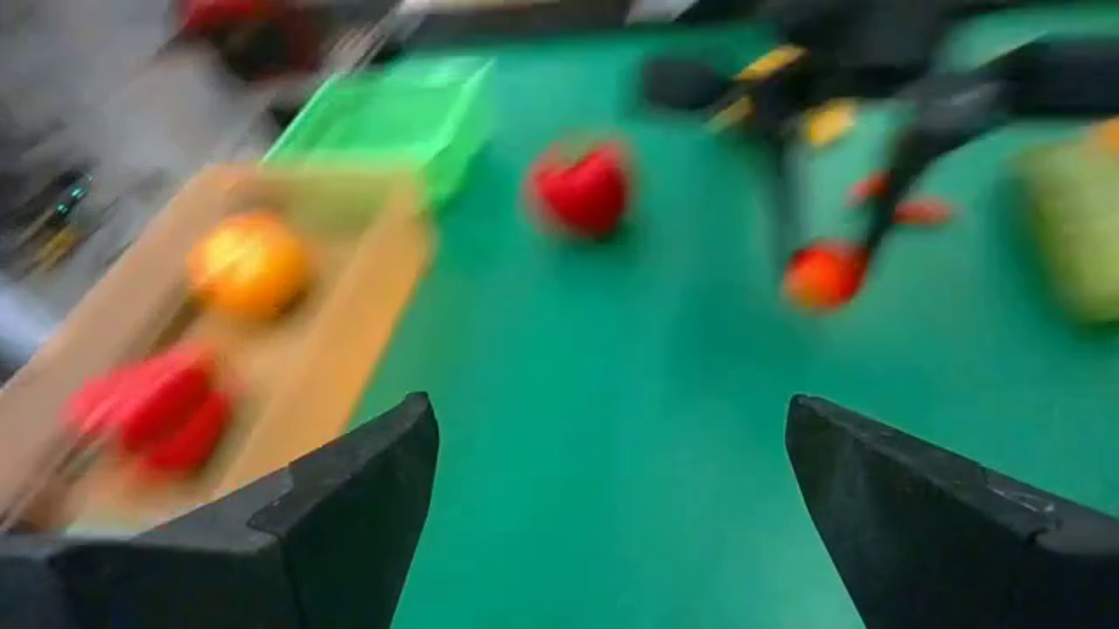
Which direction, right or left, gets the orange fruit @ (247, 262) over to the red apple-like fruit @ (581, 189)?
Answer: right
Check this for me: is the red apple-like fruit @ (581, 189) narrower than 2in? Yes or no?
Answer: no
